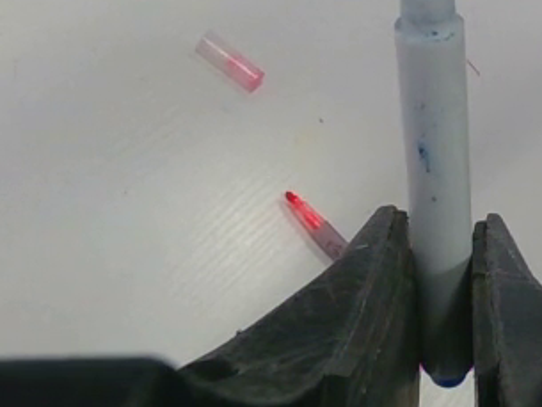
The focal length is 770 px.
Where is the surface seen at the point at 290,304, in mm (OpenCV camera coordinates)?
(3, 13, 100)

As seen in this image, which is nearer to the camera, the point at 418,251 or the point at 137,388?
the point at 137,388

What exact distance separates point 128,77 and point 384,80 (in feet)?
0.511

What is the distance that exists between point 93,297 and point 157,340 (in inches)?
1.29

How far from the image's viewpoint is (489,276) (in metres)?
0.103

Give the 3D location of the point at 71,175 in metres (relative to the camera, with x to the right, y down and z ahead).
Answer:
(-0.088, -0.014, 0.389)

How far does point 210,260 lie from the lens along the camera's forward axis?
1.282ft

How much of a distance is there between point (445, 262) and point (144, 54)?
0.344m

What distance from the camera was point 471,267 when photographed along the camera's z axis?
116mm

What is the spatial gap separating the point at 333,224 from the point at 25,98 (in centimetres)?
16.0

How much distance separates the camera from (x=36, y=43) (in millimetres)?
415

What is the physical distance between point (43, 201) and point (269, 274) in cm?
10.6

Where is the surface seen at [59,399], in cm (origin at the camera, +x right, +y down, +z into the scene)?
(-0.9, 0.8, 3.8)

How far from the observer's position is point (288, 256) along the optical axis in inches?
15.99

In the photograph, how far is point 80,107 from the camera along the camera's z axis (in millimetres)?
407

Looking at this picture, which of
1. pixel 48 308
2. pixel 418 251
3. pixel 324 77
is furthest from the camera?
pixel 324 77

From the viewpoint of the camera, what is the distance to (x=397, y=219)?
0.435 feet

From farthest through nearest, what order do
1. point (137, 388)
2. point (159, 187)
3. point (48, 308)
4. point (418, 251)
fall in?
point (159, 187), point (48, 308), point (418, 251), point (137, 388)

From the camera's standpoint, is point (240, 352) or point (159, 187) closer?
point (240, 352)

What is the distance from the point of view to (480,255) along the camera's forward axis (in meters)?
0.113

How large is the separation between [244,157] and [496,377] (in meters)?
0.359

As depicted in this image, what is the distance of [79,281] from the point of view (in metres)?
0.367

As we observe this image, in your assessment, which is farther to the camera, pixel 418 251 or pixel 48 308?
pixel 48 308
